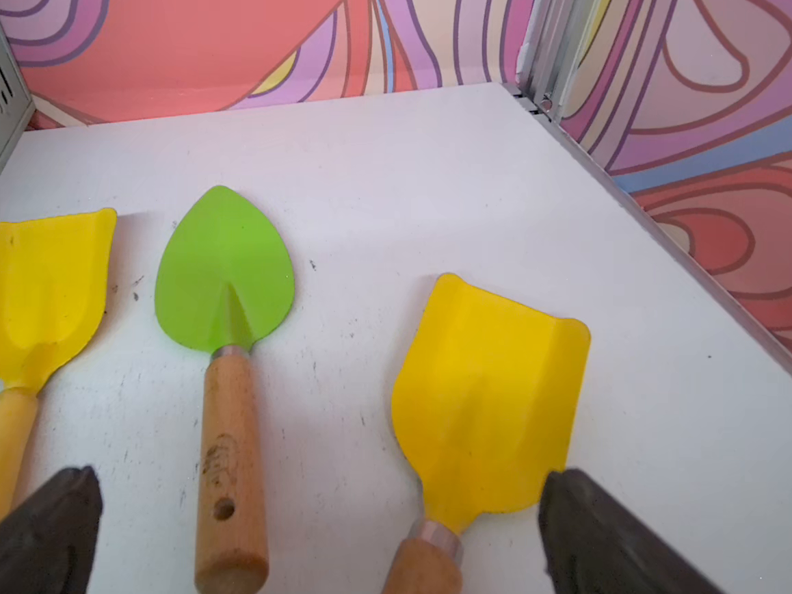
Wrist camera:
The yellow shovel at x=38, y=274 sits twenty-four centimetres from the camera.
The gap from the gripper tips to the green wooden-handled shovel at x=225, y=288 is around sixteen centimetres.
Compared with the fingertips, the yellow shovel at x=38, y=274 sits off to the side by fifteen centimetres left.
